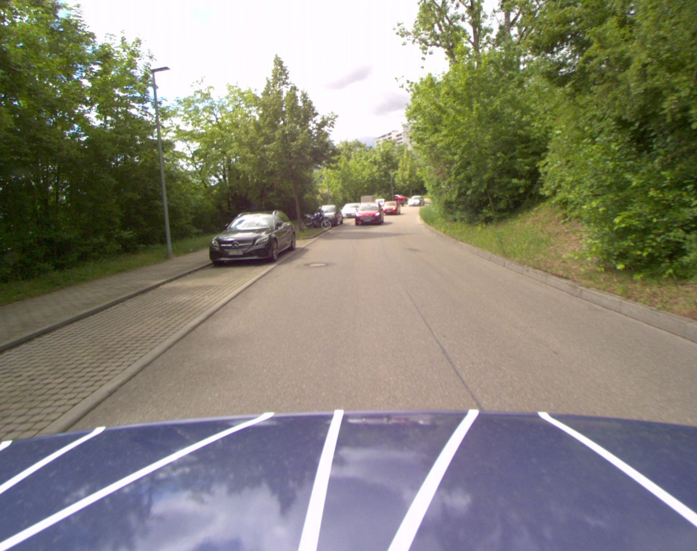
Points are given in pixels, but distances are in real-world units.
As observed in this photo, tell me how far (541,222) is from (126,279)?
38.5 feet

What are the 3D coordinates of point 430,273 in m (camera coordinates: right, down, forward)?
(1.97, -0.10, 9.81)

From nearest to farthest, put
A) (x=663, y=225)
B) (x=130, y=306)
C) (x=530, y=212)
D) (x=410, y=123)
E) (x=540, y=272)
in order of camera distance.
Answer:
1. (x=663, y=225)
2. (x=130, y=306)
3. (x=540, y=272)
4. (x=530, y=212)
5. (x=410, y=123)

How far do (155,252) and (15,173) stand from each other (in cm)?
573

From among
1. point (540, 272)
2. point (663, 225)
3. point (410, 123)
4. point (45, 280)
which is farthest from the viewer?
point (410, 123)

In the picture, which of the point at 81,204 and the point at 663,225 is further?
the point at 81,204

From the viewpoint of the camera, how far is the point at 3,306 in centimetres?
737

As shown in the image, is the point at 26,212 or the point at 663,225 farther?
the point at 26,212

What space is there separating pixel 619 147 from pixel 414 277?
4.68 metres

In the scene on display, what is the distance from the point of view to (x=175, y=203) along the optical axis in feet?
50.8

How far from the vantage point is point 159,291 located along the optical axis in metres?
8.44

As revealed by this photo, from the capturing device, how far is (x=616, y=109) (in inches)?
208

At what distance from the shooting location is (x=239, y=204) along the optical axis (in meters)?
26.9

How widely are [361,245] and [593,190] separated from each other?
10155 millimetres

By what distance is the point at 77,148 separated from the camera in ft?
32.2

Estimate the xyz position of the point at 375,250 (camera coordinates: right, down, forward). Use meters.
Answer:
(0.94, -0.94, 14.51)

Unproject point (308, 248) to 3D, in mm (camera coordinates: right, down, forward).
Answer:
(-1601, -1096, 15695)

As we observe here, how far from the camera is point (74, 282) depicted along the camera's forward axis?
9236 millimetres

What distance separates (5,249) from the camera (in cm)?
1096

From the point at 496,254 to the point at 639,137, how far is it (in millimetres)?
5446

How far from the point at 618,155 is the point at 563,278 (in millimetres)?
2400

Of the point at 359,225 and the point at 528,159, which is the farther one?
the point at 359,225

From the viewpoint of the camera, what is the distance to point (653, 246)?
5.95m
